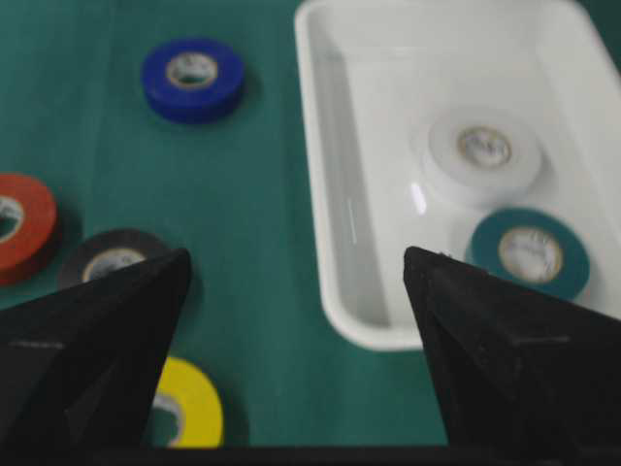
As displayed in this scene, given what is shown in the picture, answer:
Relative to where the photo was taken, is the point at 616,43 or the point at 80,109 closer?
the point at 80,109

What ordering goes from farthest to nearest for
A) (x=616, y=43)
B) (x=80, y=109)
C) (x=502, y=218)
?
1. (x=616, y=43)
2. (x=80, y=109)
3. (x=502, y=218)

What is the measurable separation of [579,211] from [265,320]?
8.75 inches

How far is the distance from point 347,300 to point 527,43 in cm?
28.8

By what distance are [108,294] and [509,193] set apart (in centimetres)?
33.8

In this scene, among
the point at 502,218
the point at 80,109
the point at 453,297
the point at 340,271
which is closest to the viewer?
the point at 453,297

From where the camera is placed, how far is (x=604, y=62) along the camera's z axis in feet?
1.463

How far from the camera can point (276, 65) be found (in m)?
0.490

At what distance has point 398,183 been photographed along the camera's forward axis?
1.398 ft

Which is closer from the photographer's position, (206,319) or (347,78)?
(206,319)

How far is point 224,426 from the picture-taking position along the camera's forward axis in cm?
32.8

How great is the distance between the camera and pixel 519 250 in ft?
1.256

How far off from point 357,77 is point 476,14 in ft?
0.341

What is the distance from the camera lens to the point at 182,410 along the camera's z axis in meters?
0.317

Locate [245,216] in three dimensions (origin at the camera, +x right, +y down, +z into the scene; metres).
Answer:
(-0.039, -0.017, 0.407)

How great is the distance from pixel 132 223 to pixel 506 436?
326 millimetres

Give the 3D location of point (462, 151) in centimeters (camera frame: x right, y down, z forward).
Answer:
(10.4, -6.1, 42.0)

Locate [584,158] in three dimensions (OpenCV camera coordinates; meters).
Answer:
(0.197, -0.059, 0.445)

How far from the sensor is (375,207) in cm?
41.3

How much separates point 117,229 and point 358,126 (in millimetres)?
186

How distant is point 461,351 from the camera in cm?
12.6

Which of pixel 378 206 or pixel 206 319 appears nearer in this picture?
pixel 206 319

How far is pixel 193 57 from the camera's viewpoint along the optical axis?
467 millimetres
